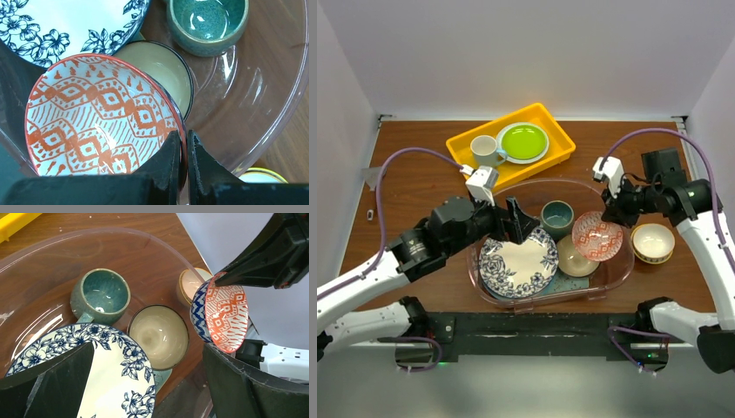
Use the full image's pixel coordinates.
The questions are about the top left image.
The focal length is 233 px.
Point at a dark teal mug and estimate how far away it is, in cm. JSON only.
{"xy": [208, 10], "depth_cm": 34.1}
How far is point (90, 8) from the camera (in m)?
0.29
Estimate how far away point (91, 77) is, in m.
0.15
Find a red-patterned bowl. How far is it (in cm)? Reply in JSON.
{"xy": [99, 119], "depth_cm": 17.8}
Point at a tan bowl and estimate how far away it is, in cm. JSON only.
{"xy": [161, 72], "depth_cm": 28.3}
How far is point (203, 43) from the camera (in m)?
0.27
